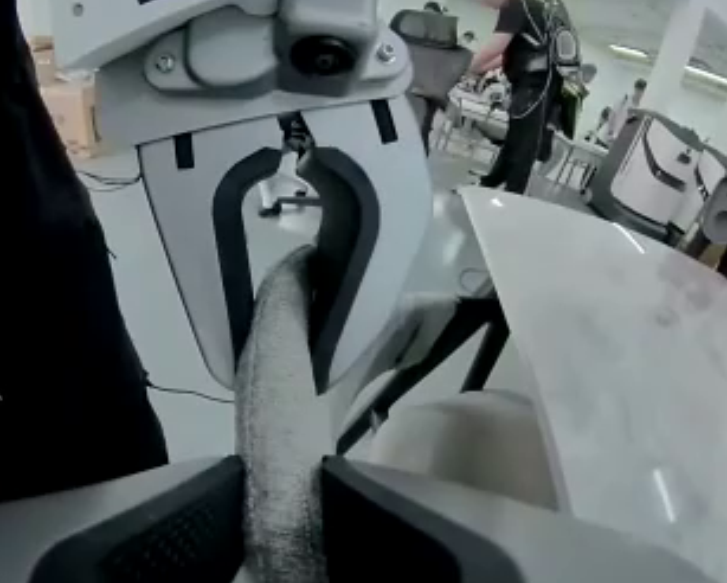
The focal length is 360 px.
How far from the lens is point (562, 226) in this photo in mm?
460

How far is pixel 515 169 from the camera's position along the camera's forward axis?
2.057 metres

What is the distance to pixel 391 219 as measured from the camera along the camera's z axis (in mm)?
132

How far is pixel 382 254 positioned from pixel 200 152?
7.5 centimetres

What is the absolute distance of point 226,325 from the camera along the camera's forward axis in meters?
0.126

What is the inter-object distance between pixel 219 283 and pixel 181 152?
0.158ft

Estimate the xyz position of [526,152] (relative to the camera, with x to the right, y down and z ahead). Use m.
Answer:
(0.968, -0.791, 1.983)

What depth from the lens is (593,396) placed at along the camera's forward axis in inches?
9.06

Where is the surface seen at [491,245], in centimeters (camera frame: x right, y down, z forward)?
(12.9, -4.6, 35.8)

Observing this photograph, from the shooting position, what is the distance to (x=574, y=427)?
0.204 meters

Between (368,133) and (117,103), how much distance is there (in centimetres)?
8.8

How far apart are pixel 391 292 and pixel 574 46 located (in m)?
2.262

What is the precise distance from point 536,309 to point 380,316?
20.5cm

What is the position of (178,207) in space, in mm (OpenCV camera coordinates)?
(-63, -29, 110)

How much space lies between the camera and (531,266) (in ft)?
1.136

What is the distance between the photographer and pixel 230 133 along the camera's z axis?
108 millimetres

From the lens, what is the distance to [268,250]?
1.555 meters
